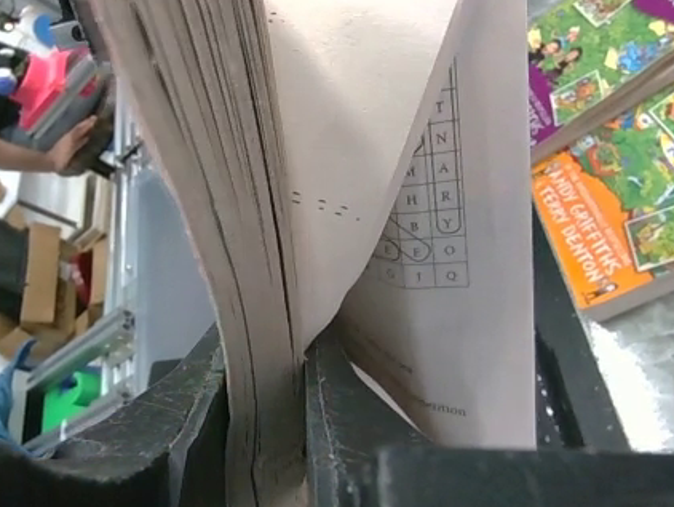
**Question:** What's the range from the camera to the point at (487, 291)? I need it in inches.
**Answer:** Approximately 5.5in.

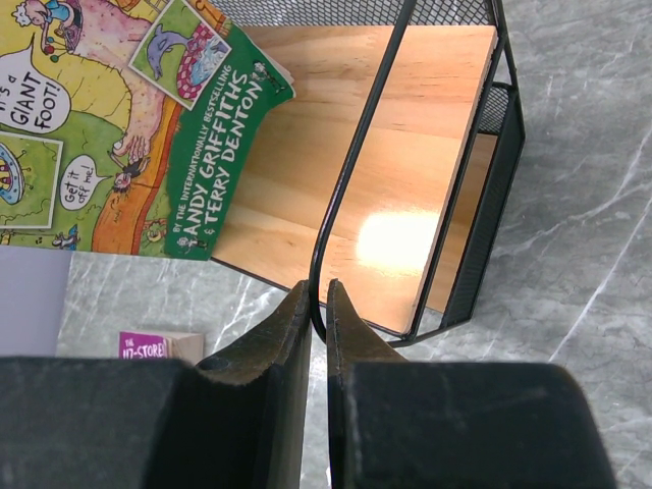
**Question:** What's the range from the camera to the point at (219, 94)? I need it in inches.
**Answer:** Approximately 8.3in.

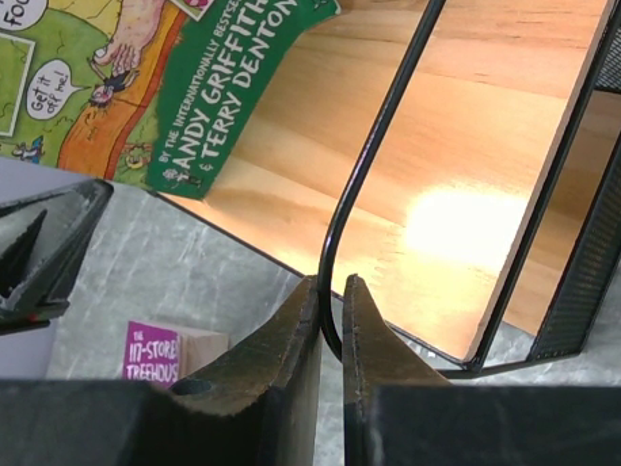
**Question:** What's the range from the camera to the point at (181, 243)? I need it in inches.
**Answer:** Approximately 22.3in.

